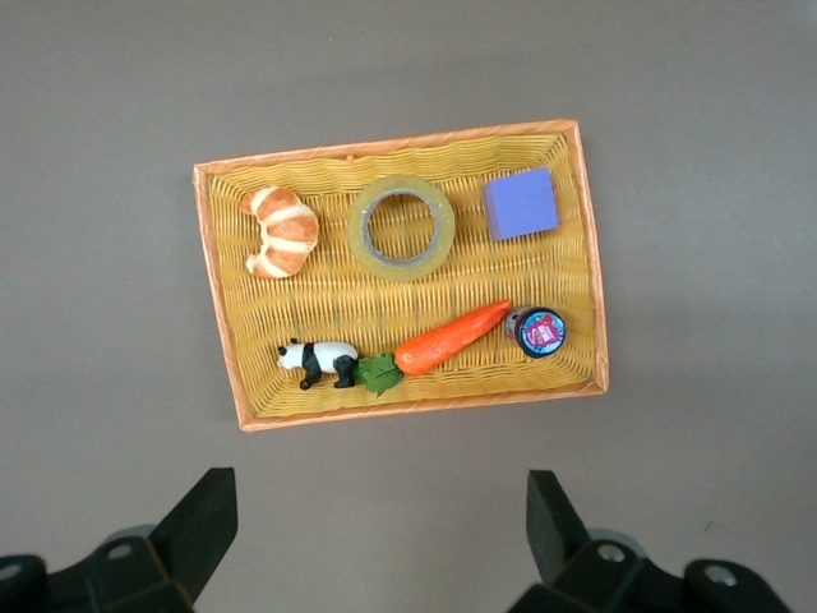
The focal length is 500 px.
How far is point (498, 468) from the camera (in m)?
0.59
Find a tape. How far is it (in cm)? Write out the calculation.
Pixel: (389, 268)
Edge pixels: (347, 228), (455, 228)
Size in pixels = 455 - 347 = 108 px
Real size ~ 11.3 cm
Depth = focal length * real size / size in pixels = 500 * 11.3 / 108 = 52.3 cm
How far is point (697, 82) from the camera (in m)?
0.55
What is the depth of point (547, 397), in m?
0.53
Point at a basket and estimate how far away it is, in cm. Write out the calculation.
Pixel: (333, 300)
Edge pixels: (214, 299), (598, 253)
Size in pixels = sqrt((598 - 214)**2 + (299 - 253)**2) = 387 px
Real size ~ 40.5 cm
Depth = focal length * real size / size in pixels = 500 * 40.5 / 387 = 52.3 cm
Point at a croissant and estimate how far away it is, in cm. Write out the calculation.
Pixel: (287, 222)
Edge pixels: (276, 186), (284, 275)
Size in pixels = sqrt((284 - 276)**2 + (275 - 186)**2) = 89 px
Real size ~ 9.7 cm
Depth = focal length * real size / size in pixels = 500 * 9.7 / 89 = 54.5 cm
